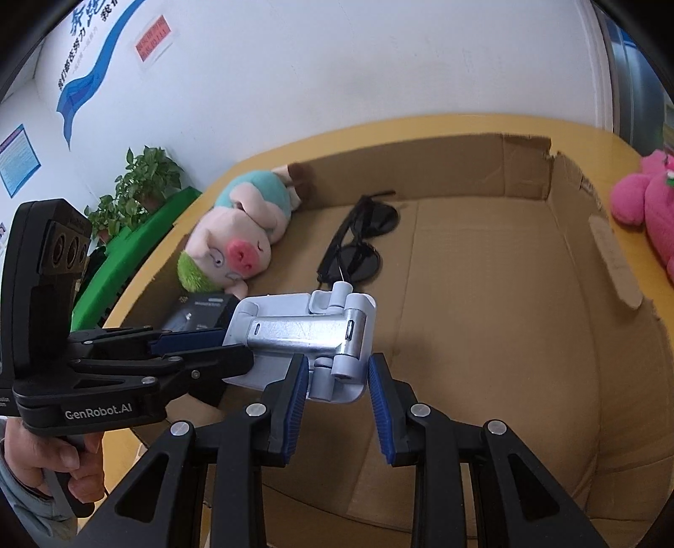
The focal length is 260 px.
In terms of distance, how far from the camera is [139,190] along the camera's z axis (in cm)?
84.8

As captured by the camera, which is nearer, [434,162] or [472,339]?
[472,339]

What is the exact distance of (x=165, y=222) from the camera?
38.02 inches

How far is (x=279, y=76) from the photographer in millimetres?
576

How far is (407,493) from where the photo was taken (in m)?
0.119

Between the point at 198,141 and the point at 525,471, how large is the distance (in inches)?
48.21

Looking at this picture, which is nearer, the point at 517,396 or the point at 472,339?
the point at 517,396

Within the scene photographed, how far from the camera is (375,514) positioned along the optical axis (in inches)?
4.54

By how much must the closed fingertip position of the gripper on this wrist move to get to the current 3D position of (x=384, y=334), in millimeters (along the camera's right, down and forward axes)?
(36, -5, 69)

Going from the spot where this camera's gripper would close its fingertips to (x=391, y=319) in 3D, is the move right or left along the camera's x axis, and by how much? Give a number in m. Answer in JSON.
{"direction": "right", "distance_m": 0.042}

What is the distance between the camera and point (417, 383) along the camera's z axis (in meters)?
0.164

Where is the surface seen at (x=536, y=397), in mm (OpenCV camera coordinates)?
(130, 68, 123)

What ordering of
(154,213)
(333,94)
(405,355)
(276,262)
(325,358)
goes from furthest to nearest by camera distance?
1. (154,213)
2. (333,94)
3. (276,262)
4. (405,355)
5. (325,358)

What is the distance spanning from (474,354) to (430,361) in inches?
1.30

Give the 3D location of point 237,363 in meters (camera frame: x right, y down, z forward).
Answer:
(-0.056, 0.040, 0.136)

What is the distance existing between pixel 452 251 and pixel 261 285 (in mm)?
206

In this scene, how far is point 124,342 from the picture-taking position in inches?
5.04

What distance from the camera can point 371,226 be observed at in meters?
0.281

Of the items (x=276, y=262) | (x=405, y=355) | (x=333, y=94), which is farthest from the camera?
(x=333, y=94)

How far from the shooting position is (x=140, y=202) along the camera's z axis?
895 mm

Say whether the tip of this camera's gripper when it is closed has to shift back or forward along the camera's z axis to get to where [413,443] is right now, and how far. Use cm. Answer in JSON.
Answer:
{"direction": "back", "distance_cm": 6.1}

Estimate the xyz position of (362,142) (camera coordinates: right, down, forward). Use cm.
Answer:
(5.9, -34.8, 52.4)

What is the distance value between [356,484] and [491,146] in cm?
33.6

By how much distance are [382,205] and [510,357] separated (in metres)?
0.222

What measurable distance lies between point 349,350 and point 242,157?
101.4cm

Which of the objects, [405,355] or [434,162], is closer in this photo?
[405,355]

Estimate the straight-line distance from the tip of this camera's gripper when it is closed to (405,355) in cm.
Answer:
7.2
